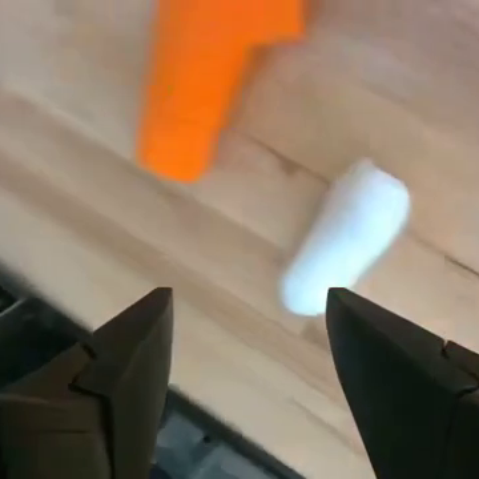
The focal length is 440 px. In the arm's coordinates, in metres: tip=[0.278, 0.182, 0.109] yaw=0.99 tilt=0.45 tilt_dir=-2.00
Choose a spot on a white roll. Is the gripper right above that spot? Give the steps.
White roll: at (361, 220)
Spot straight below the gripper: (353, 182)
Offset right in the picture ≈ 0.008 m
Offset up in the picture ≈ -0.014 m
Picture right, in the arm's axes = (cos(yaw), sin(yaw)) = (cos(0.99), sin(0.99)) = (0.549, 0.836)
Picture up, in the arm's axes = (-sin(yaw), cos(yaw)) = (-0.836, 0.549)
Move = offset right · picture right + offset up · picture up = 0.008 · (0.549, 0.836) + (-0.014) · (-0.836, 0.549) = (0.016, -0.001) m
New position = tip + move = (0.278, 0.182) + (0.016, -0.001) = (0.294, 0.181) m
Length of the move = √(0.016² + (-0.001)²) = 0.016 m
Lined up (within 0.02 m)? 0.016 < 0.02, so yes
